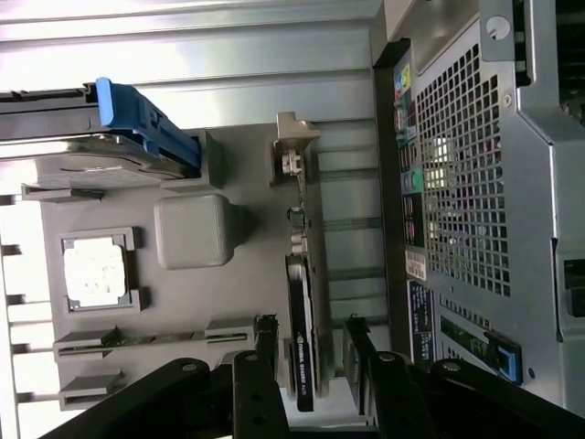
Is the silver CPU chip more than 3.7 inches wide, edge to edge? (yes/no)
No.
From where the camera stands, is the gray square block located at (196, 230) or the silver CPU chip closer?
The gray square block.
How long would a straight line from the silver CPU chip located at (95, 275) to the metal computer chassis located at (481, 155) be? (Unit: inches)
10.2 inches.
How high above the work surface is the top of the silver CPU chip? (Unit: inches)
0.7 inches.
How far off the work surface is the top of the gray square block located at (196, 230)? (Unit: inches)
5.5 inches.
